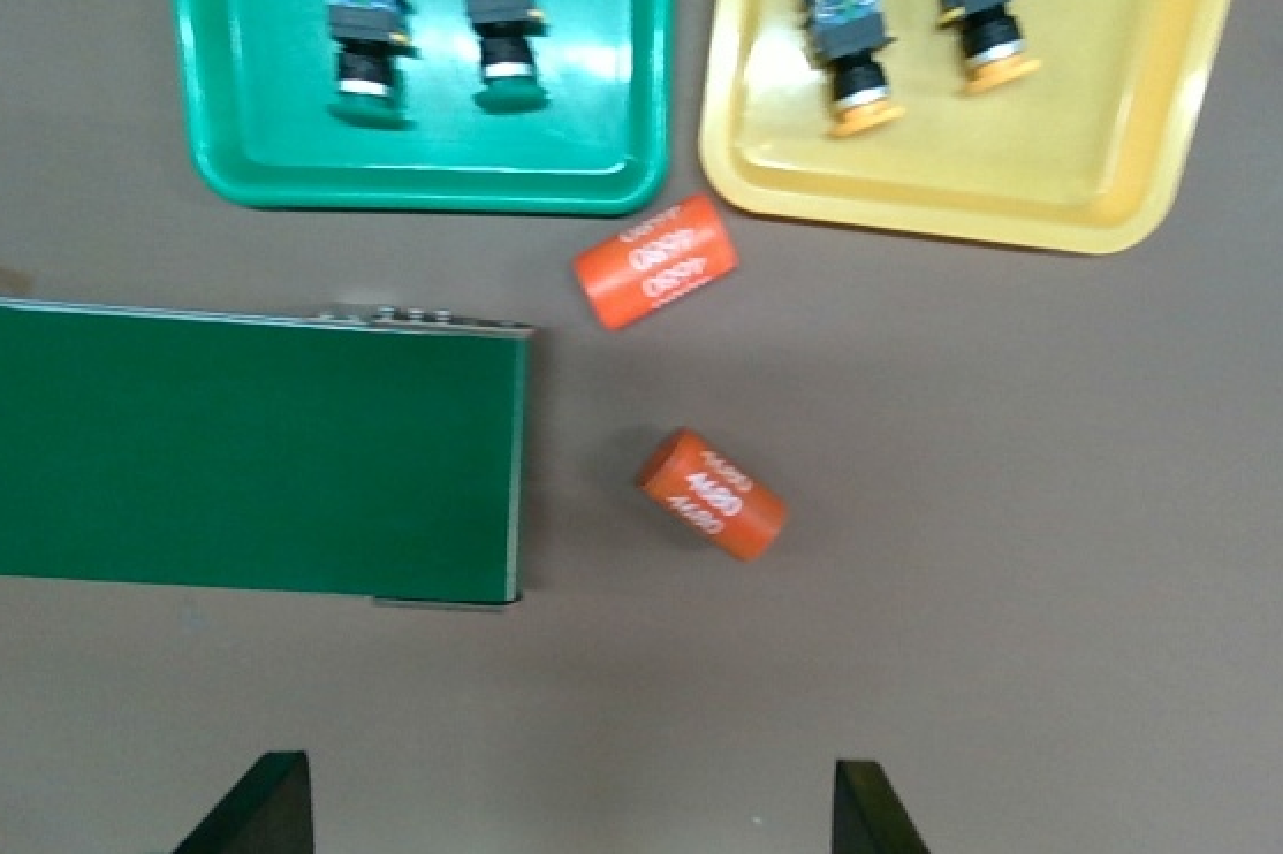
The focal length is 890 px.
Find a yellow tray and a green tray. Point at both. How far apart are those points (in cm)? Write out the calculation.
Yellow tray: pixel (980, 166), depth ≈ 50.4 cm
Green tray: pixel (427, 153), depth ≈ 49.3 cm
Gap across the image ≈ 31.1 cm
Depth gap = 50.4 - 49.3 = 1.1 cm
Total distance = √(gap across the image² + depth gap²) = √(31.1² + 1.1²) = 31.1 cm
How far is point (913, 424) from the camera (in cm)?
54.9
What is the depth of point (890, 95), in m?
0.493
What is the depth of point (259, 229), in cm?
50.3
